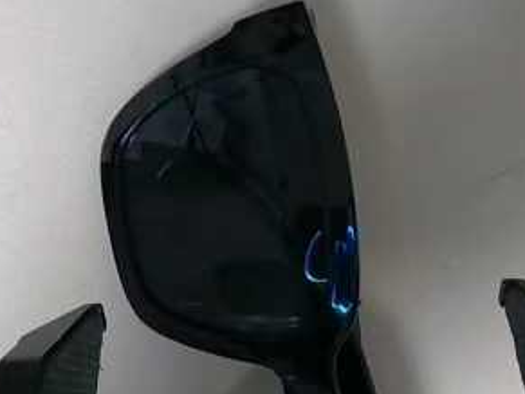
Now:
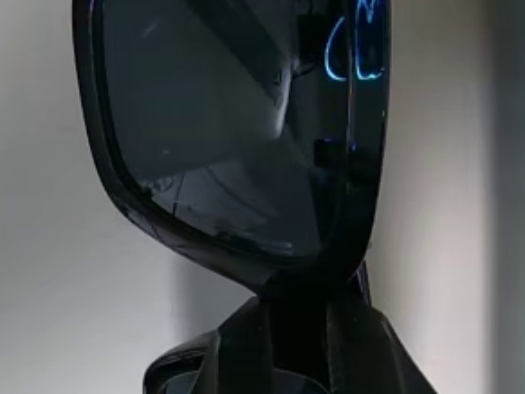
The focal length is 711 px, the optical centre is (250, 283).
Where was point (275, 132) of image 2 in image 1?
moved
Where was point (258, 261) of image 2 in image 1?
moved
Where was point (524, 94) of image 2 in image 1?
out of view
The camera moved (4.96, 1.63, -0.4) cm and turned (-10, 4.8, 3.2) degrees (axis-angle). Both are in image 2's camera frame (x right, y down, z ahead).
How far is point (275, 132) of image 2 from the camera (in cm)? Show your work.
In image 1: it moved, so can't triangulate
Depth ≈ 12.5 cm
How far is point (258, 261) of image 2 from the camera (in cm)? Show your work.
In image 1: it moved, so can't triangulate
Depth ≈ 13.2 cm
